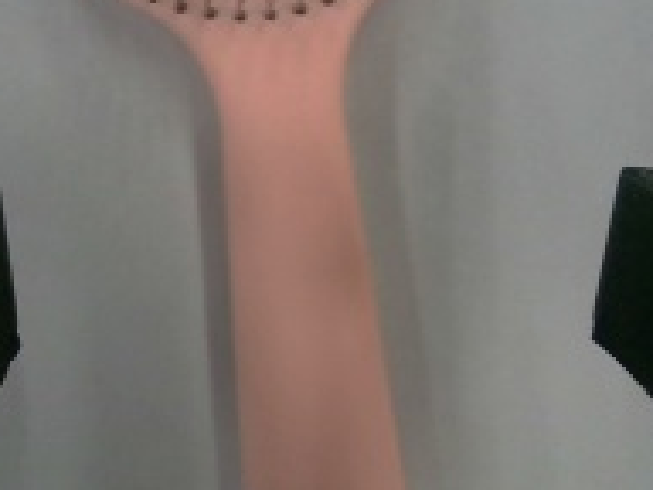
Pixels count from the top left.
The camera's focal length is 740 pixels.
Operator: Find the distance between the spot at pixel x=266, y=205 and the camera.
1. 18.9 centimeters 2. 11.9 centimeters
Robot: 2
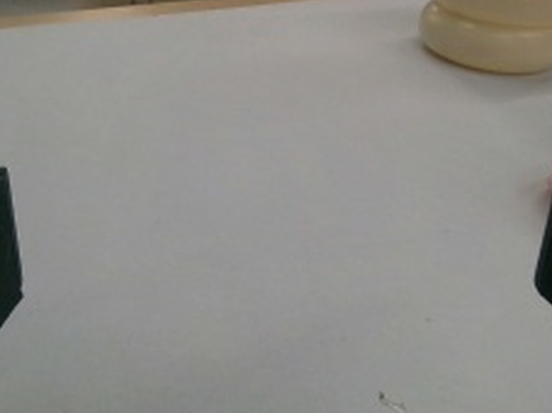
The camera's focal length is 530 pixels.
Operator: Find the distance between the spot at pixel x=385, y=8 and the camera.
1. 348.5 centimeters 2. 181.3 centimeters 3. 49.1 centimeters 4. 94.4 centimeters
Robot: 3
